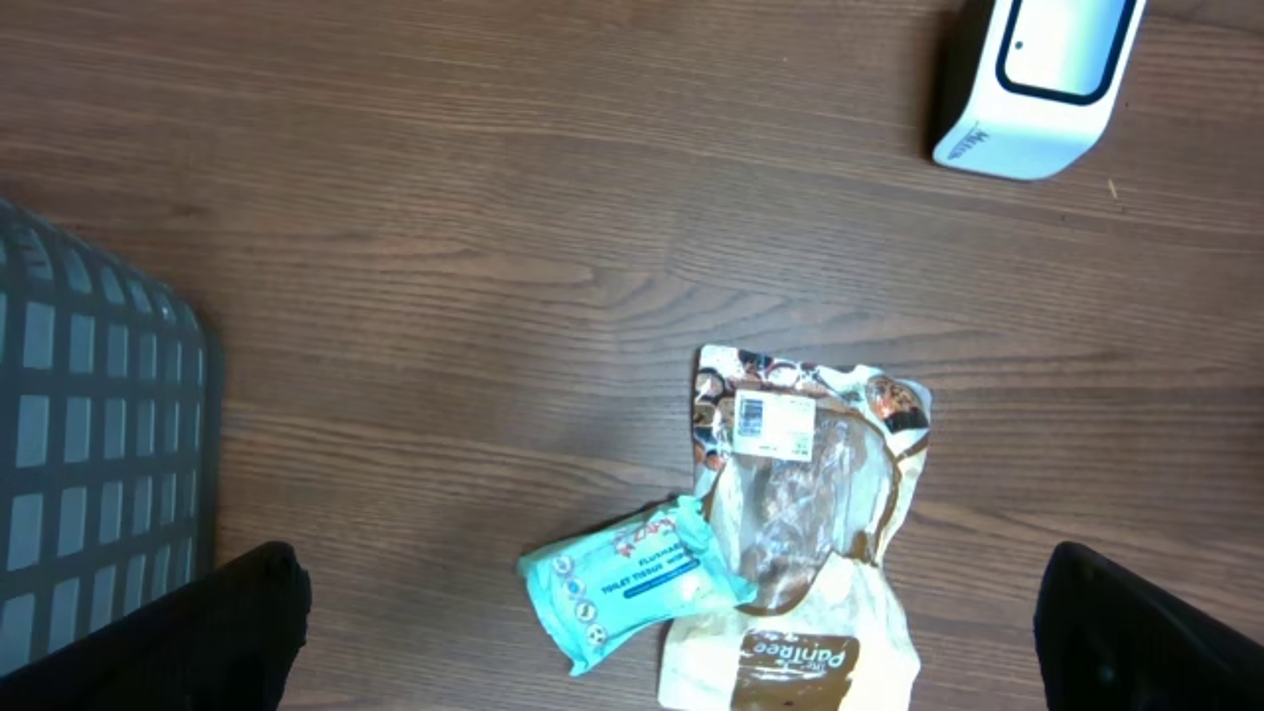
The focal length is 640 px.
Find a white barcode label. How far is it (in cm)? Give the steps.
Position in the image: (775, 427)
Edges: (737, 420), (811, 430)
Size in pixels = sqrt((811 - 737)^2 + (430 - 420)^2) = 75 px
True size: about 4.6 cm
Distance from the camera = focal length * true size / size in pixels = 640 * 4.6 / 75 = 39.3 cm
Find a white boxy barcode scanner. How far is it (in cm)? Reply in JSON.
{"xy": [1037, 52], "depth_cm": 38.1}
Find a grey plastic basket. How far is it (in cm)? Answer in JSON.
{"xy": [107, 346], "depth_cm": 28.3}
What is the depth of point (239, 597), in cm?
7.9
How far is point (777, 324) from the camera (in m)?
0.428
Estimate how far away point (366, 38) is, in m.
0.429
